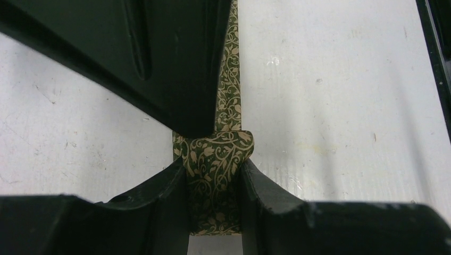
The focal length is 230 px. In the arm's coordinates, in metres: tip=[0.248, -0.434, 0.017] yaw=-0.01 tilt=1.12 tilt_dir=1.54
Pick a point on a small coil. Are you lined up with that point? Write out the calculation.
Small coil: at (217, 159)
Spot straight below the gripper: (216, 156)
Gap right in the image: about 0.000 m
Gap up in the image: about -0.006 m
Image right, in the arm's axes = (cos(yaw), sin(yaw)) = (cos(-0.01), sin(-0.01)) = (1.000, -0.010)
Image up, in the arm's axes = (-sin(yaw), cos(yaw)) = (0.010, 1.000)
Move = gap right * image right + gap up * image up = 0.000 * (1.000, -0.010) + (-0.006) * (0.010, 1.000) = (0.000, -0.006) m
Target = tip + move = (0.248, -0.434) + (0.000, -0.006) = (0.248, -0.440) m
Length of the move = sqrt(0.000^2 + (-0.006)^2) = 0.006 m
Lined up (within 0.02 m)? 0.006 < 0.02, so yes
